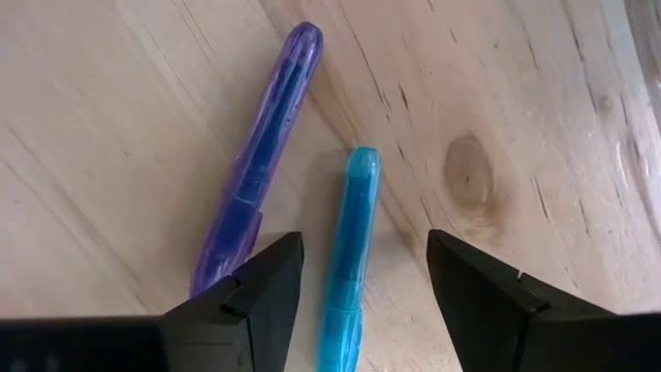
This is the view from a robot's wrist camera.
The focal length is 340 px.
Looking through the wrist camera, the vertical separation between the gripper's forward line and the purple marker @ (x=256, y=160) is 0.028 m up.
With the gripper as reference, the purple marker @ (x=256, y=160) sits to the left.
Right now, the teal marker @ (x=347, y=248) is 0.008 m from the gripper tips.
